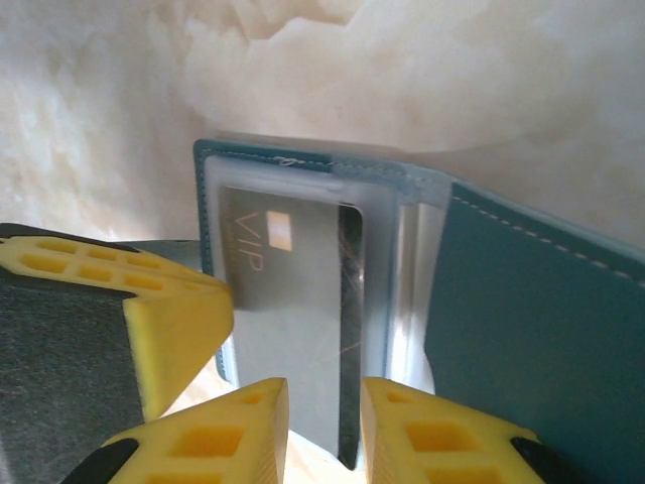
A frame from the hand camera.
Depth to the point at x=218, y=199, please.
The depth is 13.2 cm.
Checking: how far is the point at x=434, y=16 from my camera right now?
Depth: 8.6 cm.
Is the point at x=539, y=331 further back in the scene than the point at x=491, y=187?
no
